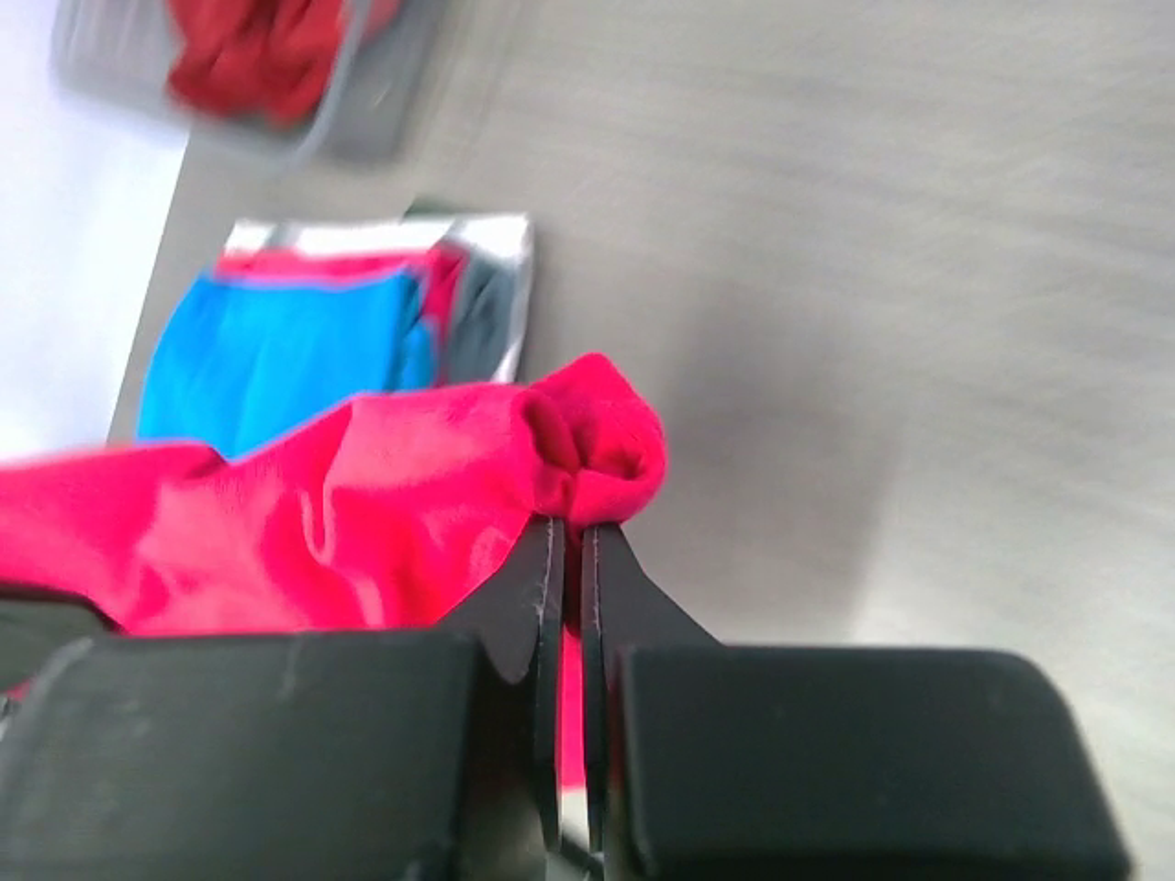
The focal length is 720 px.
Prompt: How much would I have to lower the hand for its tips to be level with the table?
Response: 9.5 inches

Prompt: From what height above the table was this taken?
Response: 14.7 inches

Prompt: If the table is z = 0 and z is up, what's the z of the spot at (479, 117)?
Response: 0.0 inches

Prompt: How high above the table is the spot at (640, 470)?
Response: 9.7 inches

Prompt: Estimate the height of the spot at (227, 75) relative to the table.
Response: 1.5 inches

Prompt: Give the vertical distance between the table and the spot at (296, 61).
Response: 1.1 inches

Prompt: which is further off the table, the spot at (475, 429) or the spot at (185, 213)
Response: the spot at (475, 429)

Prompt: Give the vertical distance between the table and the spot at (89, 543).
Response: 10.6 inches

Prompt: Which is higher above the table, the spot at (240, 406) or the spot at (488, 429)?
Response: the spot at (488, 429)

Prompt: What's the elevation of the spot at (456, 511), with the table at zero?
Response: 10.0 inches

